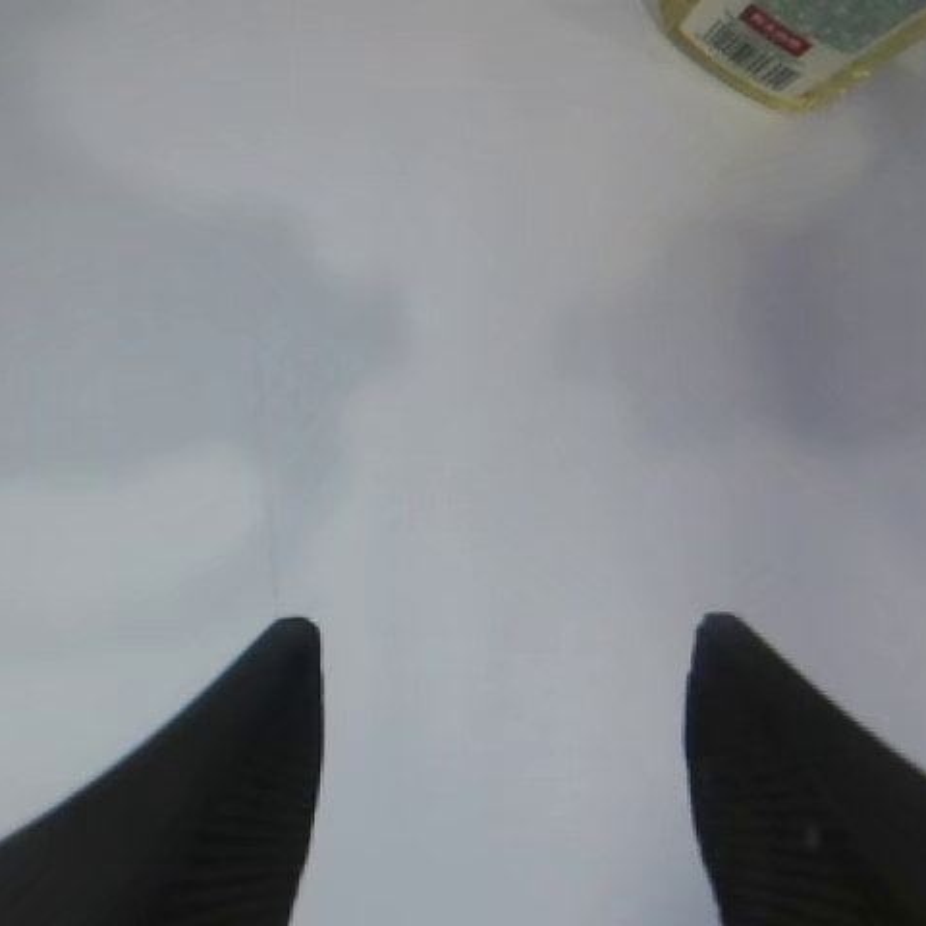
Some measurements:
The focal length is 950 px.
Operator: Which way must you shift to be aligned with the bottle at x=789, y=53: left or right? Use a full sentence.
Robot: Relative to my fingers, the bottle at x=789, y=53 is on my right.
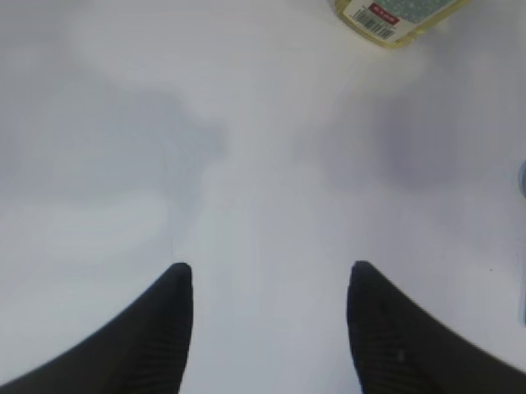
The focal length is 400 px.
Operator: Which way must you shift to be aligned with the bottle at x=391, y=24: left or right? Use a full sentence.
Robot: Relative to my fingers, the bottle at x=391, y=24 is on my right.
